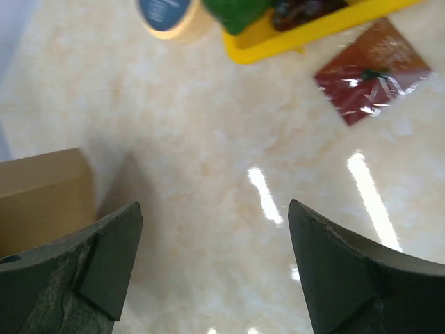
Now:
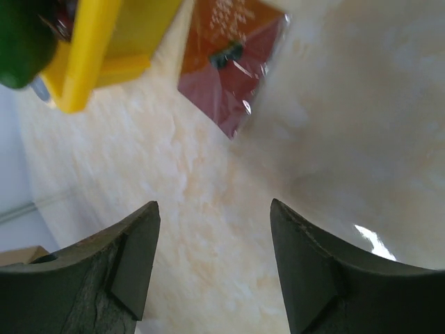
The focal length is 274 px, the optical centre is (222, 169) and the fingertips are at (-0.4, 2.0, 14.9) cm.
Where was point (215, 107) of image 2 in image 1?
[349, 101]
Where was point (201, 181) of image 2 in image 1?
[290, 146]
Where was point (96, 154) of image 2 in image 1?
[163, 90]
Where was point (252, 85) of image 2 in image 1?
[385, 99]
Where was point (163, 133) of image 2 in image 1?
[272, 100]
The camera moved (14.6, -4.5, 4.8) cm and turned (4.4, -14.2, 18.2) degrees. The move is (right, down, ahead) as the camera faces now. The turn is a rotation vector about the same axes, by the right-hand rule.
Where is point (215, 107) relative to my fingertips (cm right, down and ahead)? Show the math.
Same point in image 1: (349, 101)
Lens distortion: small
Corrected for the turn = (349, 101) rotated by (-4.4, 14.2, -18.2) degrees = (409, 62)
Disparity in x = 409 - 215 = 194 px
Pixels from centre = 409 - 222 = 187 px
Depth = (focal length * move right - pixels from centre * move ahead) / disparity = (274 * 14.6 - 187 * 4.8) / 194 = (4000.4 - 897.6) / 194 = 3102.8 / 194 = 16.0 cm
Right of the camera = (x - centre x) * depth / focal length = (215 - 222) * 16.0 / 274 = -0.4 cm
Down from the camera = (y - centre y) * depth / focal length = (107 - 169) * 16.0 / 274 = -3.6 cm
From the fingertips = (right, down, depth) - fingertips = (-0.4, -3.6, 16.0) - (-0.4, 2.0, 14.9) = (0.0, -5.6, 1.1) cm
Is that point where the fingertips would close? no
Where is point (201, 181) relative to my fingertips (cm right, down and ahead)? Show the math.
Same point in image 1: (290, 146)
Lens distortion: small
Corrected for the turn = (290, 146) rotated by (-4.4, 14.2, -18.2) degrees = (358, 132)
Disparity in x = 358 - 201 = 157 px
Pixels from centre = 358 - 222 = 136 px
Depth = (focal length * move right - pixels from centre * move ahead) / disparity = (274 * 14.6 - 136 * 4.8) / 157 = (4000.4 - 652.8) / 157 = 3347.6 / 157 = 21.3 cm
Right of the camera = (x - centre x) * depth / focal length = (201 - 222) * 21.3 / 274 = -1.6 cm
Down from the camera = (y - centre y) * depth / focal length = (181 - 169) * 21.3 / 274 = 0.9 cm
From the fingertips = (right, down, depth) - fingertips = (-1.6, 0.9, 21.3) - (-0.4, 2.0, 14.9) = (-1.2, -1.1, 6.4) cm
Is that point where the fingertips would close? no
